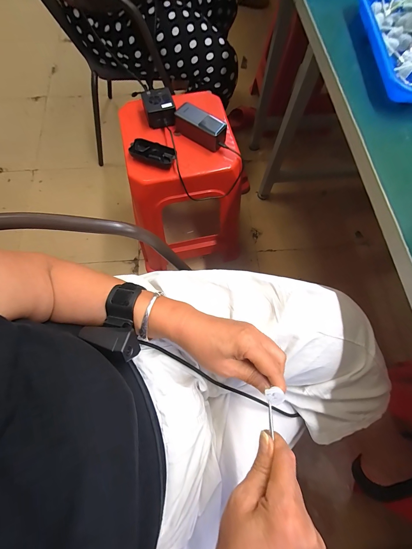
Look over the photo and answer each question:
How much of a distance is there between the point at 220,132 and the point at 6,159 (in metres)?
1.278

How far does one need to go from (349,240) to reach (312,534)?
1.128 metres

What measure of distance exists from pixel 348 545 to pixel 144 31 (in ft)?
5.384

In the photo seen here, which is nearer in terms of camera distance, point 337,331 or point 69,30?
point 337,331

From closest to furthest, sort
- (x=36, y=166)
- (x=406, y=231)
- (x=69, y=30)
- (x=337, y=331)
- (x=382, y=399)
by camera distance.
(x=406, y=231) → (x=337, y=331) → (x=382, y=399) → (x=69, y=30) → (x=36, y=166)

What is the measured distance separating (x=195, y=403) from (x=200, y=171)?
518 mm

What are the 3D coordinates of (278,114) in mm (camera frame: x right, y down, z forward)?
(341, -751, 1146)

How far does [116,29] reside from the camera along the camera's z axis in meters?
0.749

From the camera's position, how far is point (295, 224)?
1132mm

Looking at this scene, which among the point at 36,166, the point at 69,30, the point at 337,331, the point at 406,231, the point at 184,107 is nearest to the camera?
the point at 406,231

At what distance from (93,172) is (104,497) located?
53.57 inches

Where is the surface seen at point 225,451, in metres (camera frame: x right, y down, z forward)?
(0.026, 0.243, 0.334)

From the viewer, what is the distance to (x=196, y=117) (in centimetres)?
60.6

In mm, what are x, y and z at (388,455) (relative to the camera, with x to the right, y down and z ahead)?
(381, 378, 509)

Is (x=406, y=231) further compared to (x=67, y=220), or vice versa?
(x=67, y=220)

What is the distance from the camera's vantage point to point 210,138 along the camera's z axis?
599 mm

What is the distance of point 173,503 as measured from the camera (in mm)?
276

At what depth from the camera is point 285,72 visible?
993 millimetres

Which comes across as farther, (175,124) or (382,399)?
(175,124)

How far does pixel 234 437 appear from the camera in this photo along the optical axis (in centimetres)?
34.4

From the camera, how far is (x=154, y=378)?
0.309m

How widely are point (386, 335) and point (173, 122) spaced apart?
1.058m

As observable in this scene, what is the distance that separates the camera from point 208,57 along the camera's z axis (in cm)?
78.5
